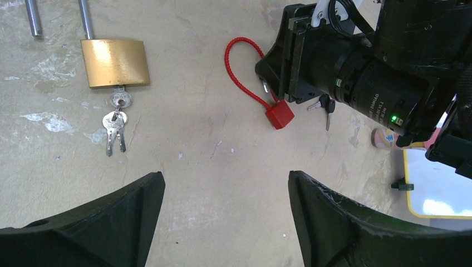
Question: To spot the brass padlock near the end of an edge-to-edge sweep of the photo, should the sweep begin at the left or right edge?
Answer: right

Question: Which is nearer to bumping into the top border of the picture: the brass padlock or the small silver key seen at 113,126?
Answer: the brass padlock

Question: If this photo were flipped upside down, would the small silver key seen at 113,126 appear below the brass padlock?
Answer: no

